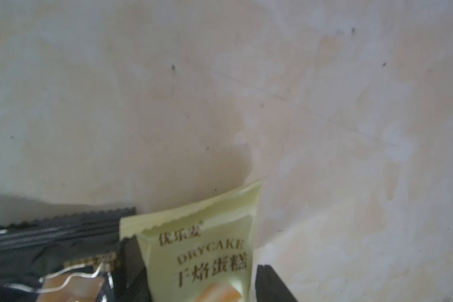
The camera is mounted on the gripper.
### After releasing the black packet seen at (x=42, y=243), which way in the camera image should the wrist move to get to the cream packet seen at (x=192, y=230), left or right?
(1) right
(2) left
1

### If a laser dot intended for the black packet seen at (x=42, y=243) fell on the cream packet seen at (x=192, y=230), would the dot be off to the right or left of where it should be?
(1) left
(2) right
2

